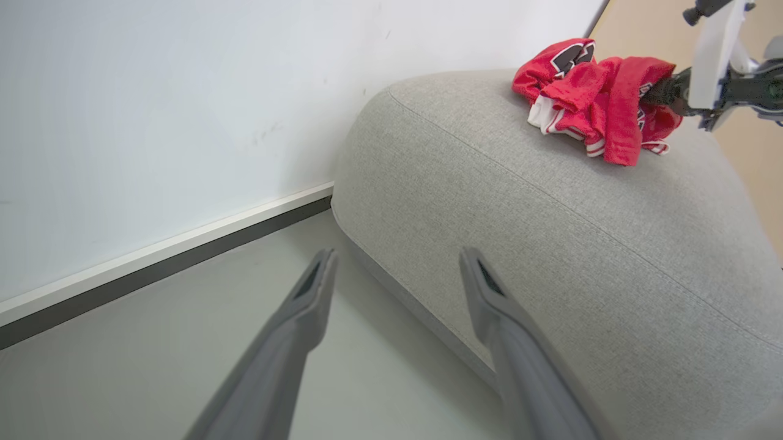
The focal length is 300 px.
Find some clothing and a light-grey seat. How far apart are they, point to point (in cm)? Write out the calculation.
Clothing: pixel (583, 93), depth ≈ 29.8 cm
Light-grey seat: pixel (629, 252), depth ≈ 26.6 cm
Offset in the image plane ≈ 16.2 cm
Depth offset = 29.8 - 26.6 = 3.2 cm
Total distance = sqrt(offset in the image plane^2 + depth offset^2) = sqrt(16.2^2 + 3.2^2) = 16.5 cm
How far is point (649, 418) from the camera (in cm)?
27.3
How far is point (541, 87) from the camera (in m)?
0.36
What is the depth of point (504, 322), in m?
0.07
